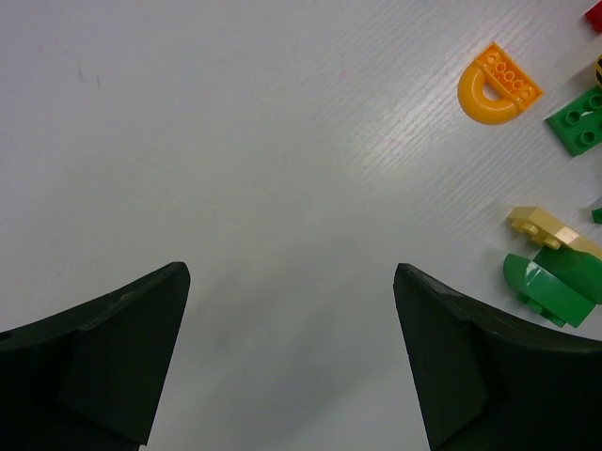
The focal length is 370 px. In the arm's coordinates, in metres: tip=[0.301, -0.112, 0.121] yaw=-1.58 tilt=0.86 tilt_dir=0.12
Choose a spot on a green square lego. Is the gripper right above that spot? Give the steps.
Green square lego: pixel (576, 124)
Spot straight below the gripper: (320, 246)
Offset right in the image ~ 0.168 m
Offset up in the image ~ 0.082 m
Image right, in the arm's axes = (cos(yaw), sin(yaw)) = (cos(-1.58), sin(-1.58)) = (-0.009, -1.000)
Image up, in the arm's axes = (-sin(yaw), cos(yaw)) = (1.000, -0.009)
Move = offset right * image right + offset up * image up = 0.168 * (-0.009, -1.000) + 0.082 * (1.000, -0.009) = (0.080, -0.169) m
New position = tip + move = (0.301, -0.112) + (0.080, -0.169) = (0.381, -0.281) m
Distance to move = sqrt(0.080**2 + (-0.169)**2) = 0.187 m
Lined up (within 0.02 m)? 0.187 >= 0.02, so no
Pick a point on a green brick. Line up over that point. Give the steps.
Green brick: pixel (542, 291)
Spot straight below the gripper: (320, 246)
Offset right in the image ~ 0.140 m
Offset up in the image ~ -0.025 m
Image right, in the arm's axes = (cos(yaw), sin(yaw)) = (cos(-1.58), sin(-1.58)) = (-0.009, -1.000)
Image up, in the arm's axes = (-sin(yaw), cos(yaw)) = (1.000, -0.009)
Move = offset right * image right + offset up * image up = 0.140 * (-0.009, -1.000) + (-0.025) * (1.000, -0.009) = (-0.026, -0.140) m
New position = tip + move = (0.301, -0.112) + (-0.026, -0.140) = (0.275, -0.252) m
Distance to move = sqrt((-0.026)**2 + (-0.140)**2) = 0.142 m
Lined up to begin with (within 0.02 m)? 0.142 >= 0.02, so no
